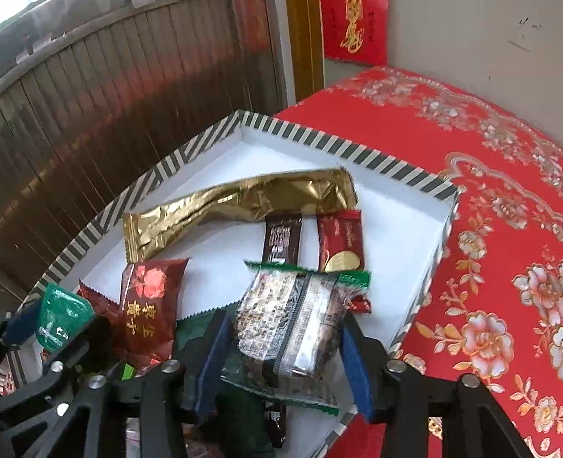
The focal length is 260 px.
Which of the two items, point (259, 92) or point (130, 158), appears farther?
point (259, 92)

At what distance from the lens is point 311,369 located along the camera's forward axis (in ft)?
0.29

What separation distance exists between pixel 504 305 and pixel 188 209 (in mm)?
237

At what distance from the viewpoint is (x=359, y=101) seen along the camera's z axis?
13.22 inches

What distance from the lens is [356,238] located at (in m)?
0.17

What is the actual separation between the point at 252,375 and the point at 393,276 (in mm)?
108

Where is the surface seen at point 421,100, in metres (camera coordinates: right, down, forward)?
(0.223, -0.211, 0.341)

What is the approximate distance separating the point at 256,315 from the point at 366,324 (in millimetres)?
71

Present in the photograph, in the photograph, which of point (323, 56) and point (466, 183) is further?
point (323, 56)

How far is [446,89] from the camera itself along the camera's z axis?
38.5 cm

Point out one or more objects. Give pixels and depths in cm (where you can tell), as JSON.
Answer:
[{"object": "brown slatted panel", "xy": [74, 129], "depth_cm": 27.9}, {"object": "red floral cloth", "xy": [520, 257]}, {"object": "dark green packet", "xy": [244, 441], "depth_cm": 9.3}, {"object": "red packet", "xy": [150, 300], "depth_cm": 14.1}, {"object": "brown stick", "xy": [282, 236], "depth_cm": 17.5}, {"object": "gold wrapper", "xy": [235, 210], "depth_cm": 18.3}]

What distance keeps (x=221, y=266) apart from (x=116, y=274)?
0.312ft

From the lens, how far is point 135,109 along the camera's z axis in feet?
1.15

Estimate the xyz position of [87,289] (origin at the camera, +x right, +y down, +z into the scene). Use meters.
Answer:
(-0.142, 0.042, 0.150)

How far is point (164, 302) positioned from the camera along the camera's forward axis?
14.4cm

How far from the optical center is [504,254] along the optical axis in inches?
6.19

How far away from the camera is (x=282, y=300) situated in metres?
0.11

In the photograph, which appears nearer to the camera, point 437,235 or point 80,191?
point 437,235
